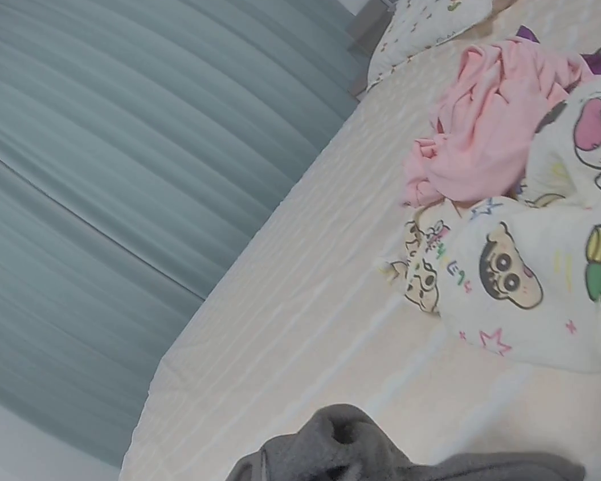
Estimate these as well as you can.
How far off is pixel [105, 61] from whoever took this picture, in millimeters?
1204 mm from the camera.
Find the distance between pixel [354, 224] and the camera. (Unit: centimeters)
50.8 cm from the camera.
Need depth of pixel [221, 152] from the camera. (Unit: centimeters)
I'd say 143.1 cm.
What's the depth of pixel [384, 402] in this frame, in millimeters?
It's roughly 223 mm from the lens.
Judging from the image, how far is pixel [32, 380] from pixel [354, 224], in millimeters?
About 2245 mm apart.
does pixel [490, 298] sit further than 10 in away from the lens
No.
